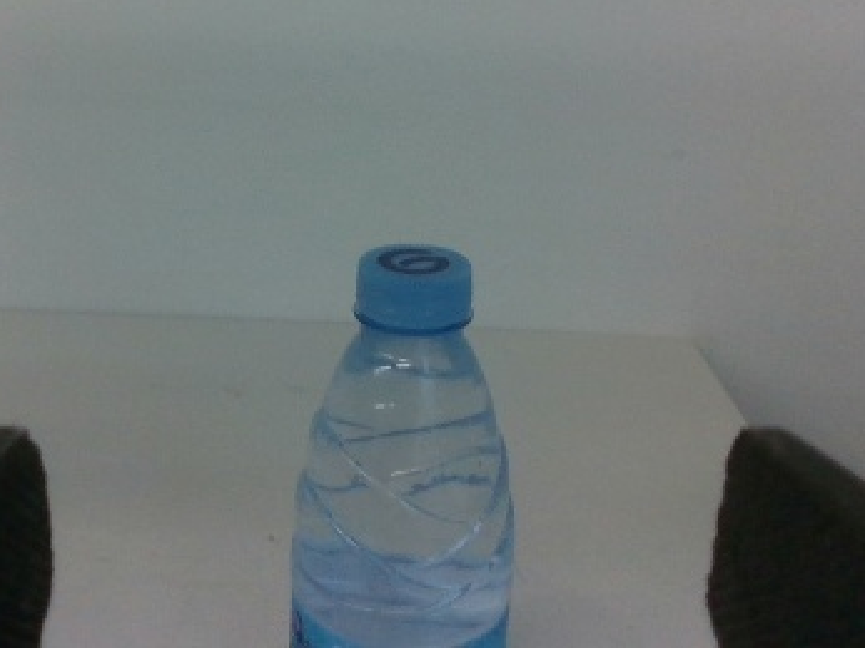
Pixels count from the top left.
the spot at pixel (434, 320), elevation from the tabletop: 5.8 inches.
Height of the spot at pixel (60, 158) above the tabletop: 3.8 inches.
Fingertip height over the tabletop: 7.9 inches.
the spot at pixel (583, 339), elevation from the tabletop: 0.0 inches.
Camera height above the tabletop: 10.5 inches.
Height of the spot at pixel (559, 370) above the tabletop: 0.0 inches.
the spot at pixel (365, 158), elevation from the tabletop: 4.1 inches.
